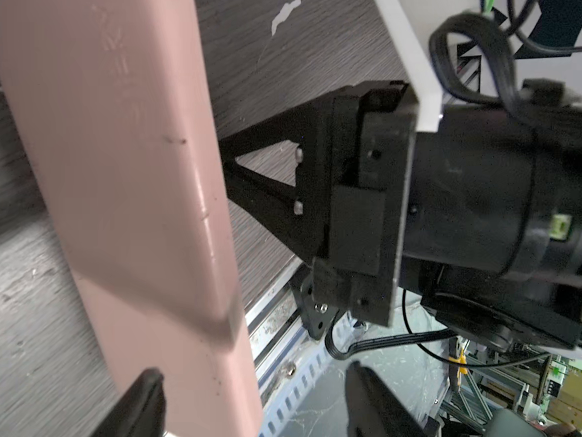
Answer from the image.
In terms of distance from the camera, does the surface at <54, 238> exceed the surface at <273, 296>? Yes or no?

No.

Is the surface at <421, 206> nearer the camera than the surface at <331, 351>, or is it the reverse?

The surface at <421, 206>, by the look of it.

Pick the nearer of the surface at <427, 363> and the surface at <384, 276>.

The nearer one is the surface at <384, 276>.

Report the depth value at the surface at <390, 287>.

10.6cm, roughly.

Based on this photo, what's the distance between the surface at <427, 363> and the surface at <390, 287>?

About 55.2cm.

What's the distance between the surface at <331, 351> and the surface at <384, 276>?

Close to 24.7cm.

